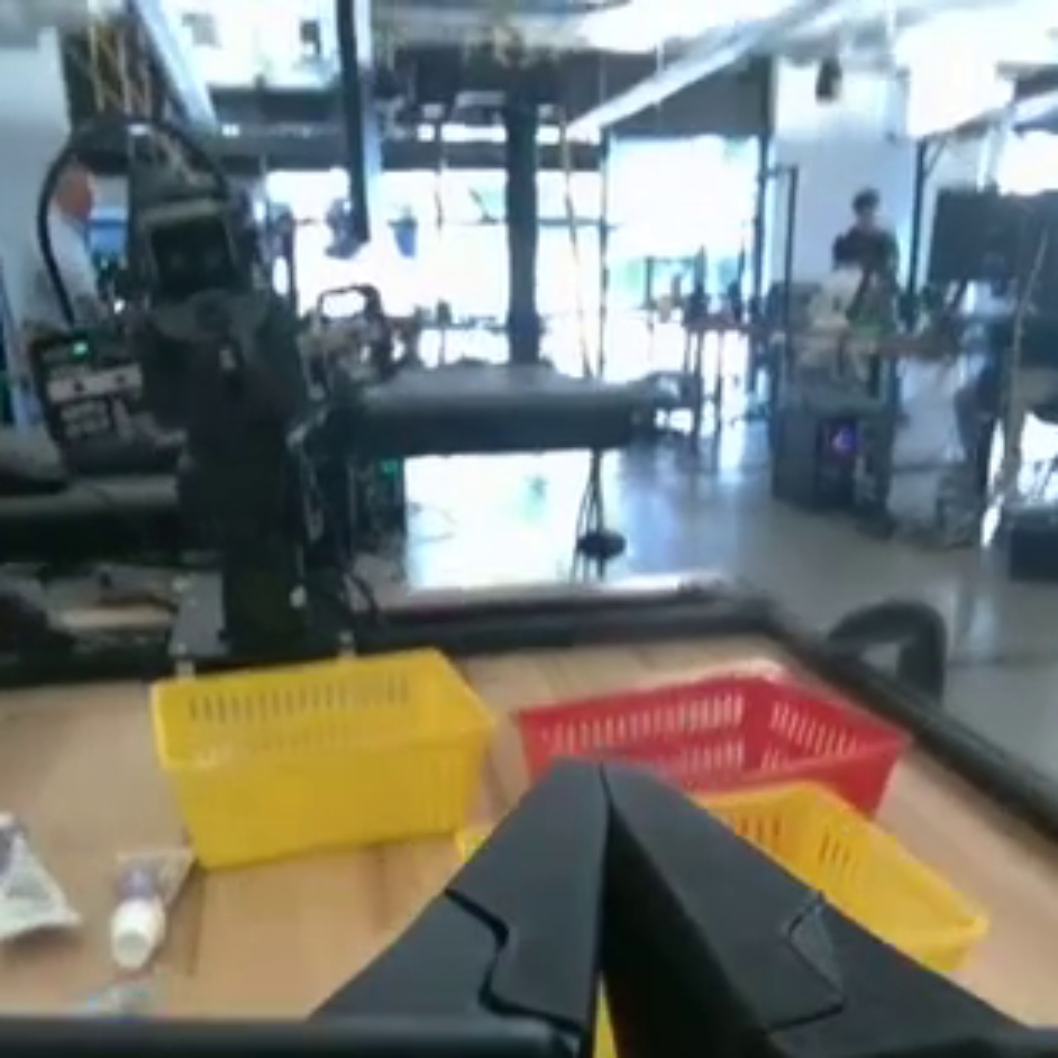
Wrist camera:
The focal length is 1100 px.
Is the yellow basket at [328, 753] too wide relative to a 33 centimeters gripper opening? Write 1 for yes and 0 for no.
0
In the photo, is the red basket at [739, 729] right or left of the yellow basket at [328, 753]?
right
